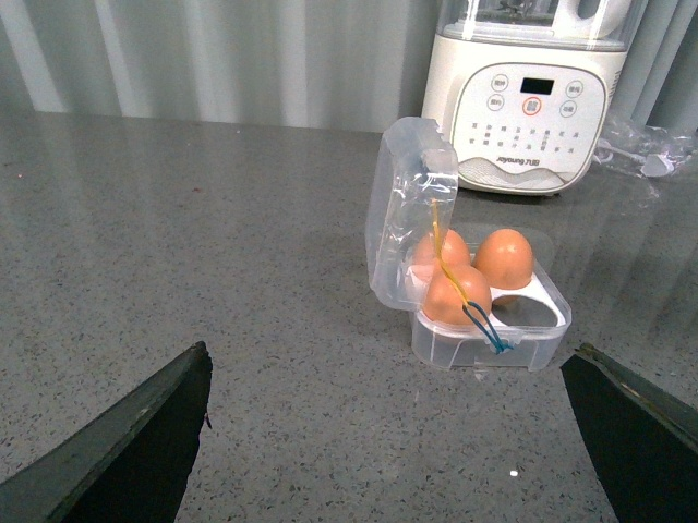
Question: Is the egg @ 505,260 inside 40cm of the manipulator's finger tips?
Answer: yes

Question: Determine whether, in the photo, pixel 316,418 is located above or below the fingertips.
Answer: below

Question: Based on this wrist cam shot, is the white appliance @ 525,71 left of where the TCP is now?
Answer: no

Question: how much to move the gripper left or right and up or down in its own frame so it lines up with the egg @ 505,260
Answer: 9.9cm right, 7.5cm down

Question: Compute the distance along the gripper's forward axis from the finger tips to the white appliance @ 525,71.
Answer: 39.7cm

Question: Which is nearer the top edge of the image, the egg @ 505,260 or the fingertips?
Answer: the egg @ 505,260

